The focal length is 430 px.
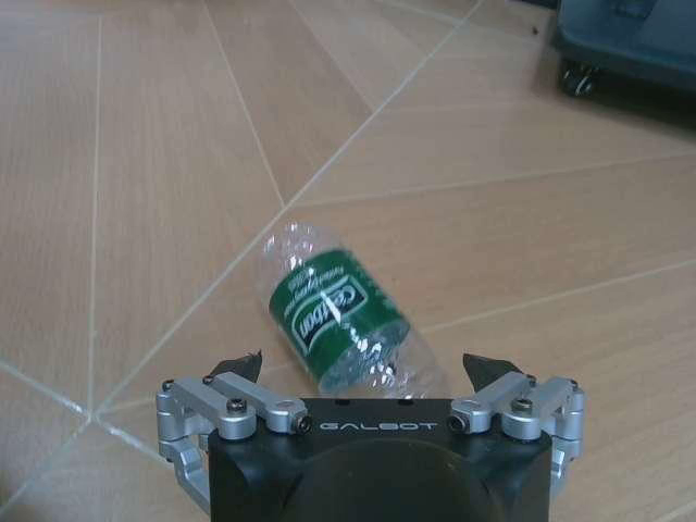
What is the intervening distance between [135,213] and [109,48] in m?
0.320

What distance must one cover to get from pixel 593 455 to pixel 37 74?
631 mm

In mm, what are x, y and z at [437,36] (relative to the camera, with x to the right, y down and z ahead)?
(149, -360, 668)

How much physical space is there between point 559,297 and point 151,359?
302mm

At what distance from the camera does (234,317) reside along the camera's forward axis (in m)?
0.294

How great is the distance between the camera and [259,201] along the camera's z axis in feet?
1.218

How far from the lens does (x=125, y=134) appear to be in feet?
1.364

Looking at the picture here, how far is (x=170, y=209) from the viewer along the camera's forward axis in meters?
0.354

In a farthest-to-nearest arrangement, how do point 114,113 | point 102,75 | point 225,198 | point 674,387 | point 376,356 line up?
point 102,75 → point 114,113 → point 225,198 → point 674,387 → point 376,356

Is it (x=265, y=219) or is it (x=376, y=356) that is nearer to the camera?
(x=376, y=356)

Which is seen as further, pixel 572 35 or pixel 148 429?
pixel 572 35

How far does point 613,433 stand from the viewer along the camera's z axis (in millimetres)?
267

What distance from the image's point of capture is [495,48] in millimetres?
657

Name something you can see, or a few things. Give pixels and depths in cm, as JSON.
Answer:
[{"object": "parquet floor", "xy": [164, 163], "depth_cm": 39.3}, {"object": "green label", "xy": [338, 320], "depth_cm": 22.9}]

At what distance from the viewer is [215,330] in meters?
0.286

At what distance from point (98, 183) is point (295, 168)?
17.3cm

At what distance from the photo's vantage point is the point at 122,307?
0.948ft

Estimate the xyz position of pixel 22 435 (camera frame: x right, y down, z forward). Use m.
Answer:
(-0.179, 0.096, 0.234)
